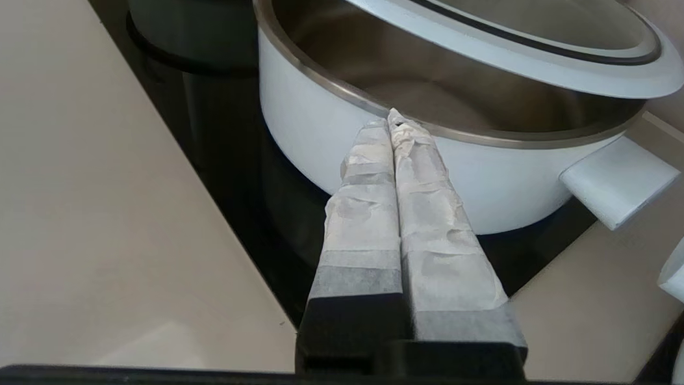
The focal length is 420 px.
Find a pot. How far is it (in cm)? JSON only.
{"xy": [316, 28], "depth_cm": 43.0}
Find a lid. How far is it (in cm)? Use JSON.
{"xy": [498, 2], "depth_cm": 44.7}
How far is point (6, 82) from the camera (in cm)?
36.3
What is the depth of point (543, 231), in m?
0.320
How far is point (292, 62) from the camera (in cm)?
26.5
